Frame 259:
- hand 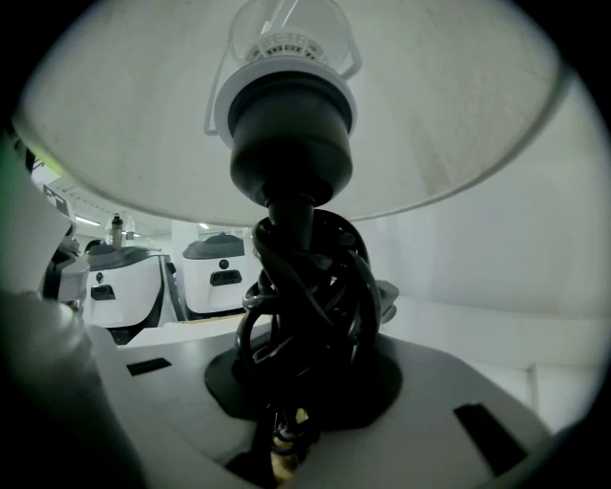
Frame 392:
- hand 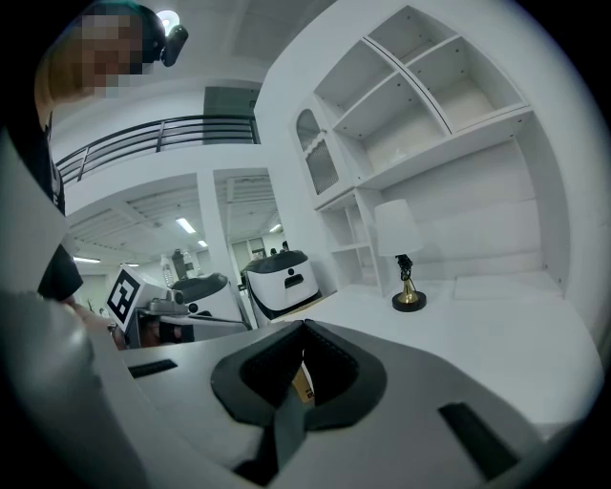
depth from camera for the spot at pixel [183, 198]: 81.3 inches
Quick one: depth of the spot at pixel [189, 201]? 89.1 inches
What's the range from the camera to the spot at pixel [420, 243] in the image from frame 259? 8.6 inches
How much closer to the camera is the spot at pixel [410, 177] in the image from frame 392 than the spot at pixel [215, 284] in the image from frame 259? 4.1 inches
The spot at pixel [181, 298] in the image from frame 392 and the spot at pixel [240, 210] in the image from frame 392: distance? 134.1 inches
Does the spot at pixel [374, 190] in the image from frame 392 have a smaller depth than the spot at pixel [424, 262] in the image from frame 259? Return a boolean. false
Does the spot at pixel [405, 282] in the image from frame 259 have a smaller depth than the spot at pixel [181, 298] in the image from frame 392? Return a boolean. false
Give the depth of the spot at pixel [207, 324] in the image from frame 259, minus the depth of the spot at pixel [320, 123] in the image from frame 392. -10.5 inches
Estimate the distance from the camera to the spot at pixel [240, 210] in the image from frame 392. 124.6 inches
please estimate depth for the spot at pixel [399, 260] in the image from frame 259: 10.1 inches
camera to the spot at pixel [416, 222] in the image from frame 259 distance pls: 8.8 inches
